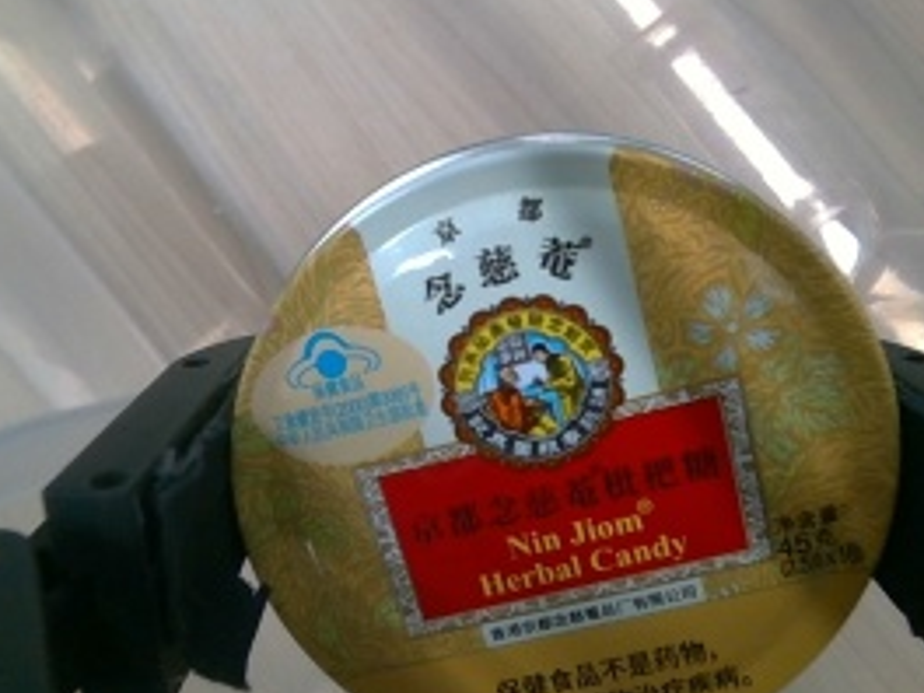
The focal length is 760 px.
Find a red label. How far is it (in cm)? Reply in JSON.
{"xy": [512, 533], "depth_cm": 7.0}
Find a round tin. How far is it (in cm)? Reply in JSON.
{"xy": [565, 435], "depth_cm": 6.8}
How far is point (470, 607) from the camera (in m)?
0.072
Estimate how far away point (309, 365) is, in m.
0.067
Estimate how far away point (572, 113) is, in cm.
15.5
